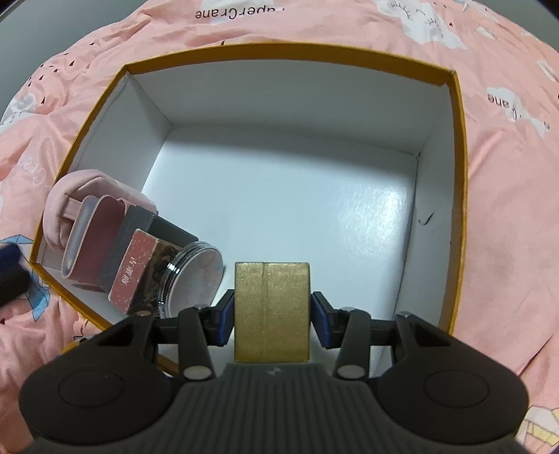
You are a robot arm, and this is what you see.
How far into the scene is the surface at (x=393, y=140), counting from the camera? 216 millimeters
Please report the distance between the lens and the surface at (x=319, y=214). 231 millimeters
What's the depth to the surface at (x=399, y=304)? 186 millimeters
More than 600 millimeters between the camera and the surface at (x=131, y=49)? no
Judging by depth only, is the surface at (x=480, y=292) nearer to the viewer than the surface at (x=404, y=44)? yes
